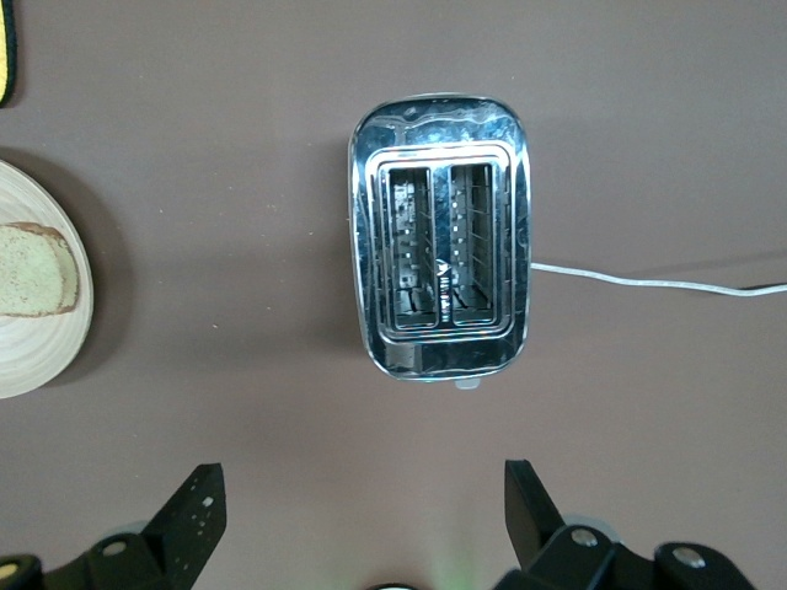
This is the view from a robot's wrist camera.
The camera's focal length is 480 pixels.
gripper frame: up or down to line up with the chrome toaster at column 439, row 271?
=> For pointing at the chrome toaster at column 439, row 271, the required vertical shift in the tool frame is up.
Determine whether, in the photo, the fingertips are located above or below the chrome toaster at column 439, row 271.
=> The fingertips appear below the chrome toaster at column 439, row 271 in the photo.
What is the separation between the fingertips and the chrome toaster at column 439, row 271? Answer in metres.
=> The fingertips are 0.27 m from the chrome toaster at column 439, row 271.
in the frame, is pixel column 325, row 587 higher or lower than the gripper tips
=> Pixel column 325, row 587 is lower in the frame.
